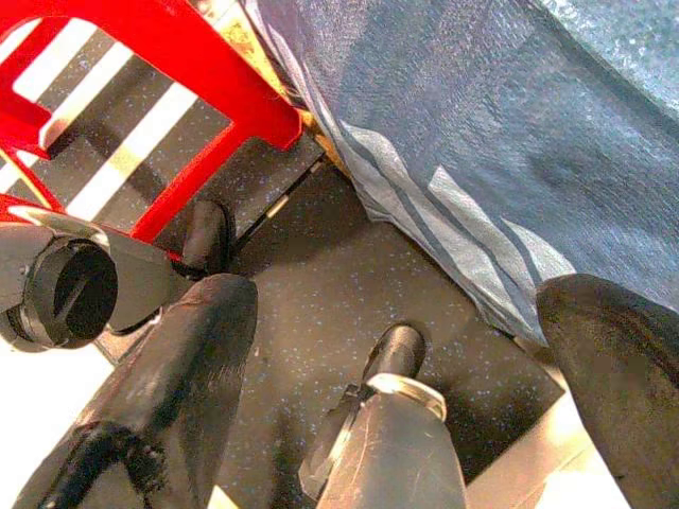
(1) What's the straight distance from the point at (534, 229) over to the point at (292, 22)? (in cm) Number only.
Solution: 19.2
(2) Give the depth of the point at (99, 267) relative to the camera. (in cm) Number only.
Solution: 33.2
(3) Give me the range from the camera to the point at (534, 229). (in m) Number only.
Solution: 0.225
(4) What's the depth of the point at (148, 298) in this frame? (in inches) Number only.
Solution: 16.9
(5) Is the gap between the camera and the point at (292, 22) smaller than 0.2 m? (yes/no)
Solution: No.
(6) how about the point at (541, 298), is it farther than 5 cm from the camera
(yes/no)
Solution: Yes.
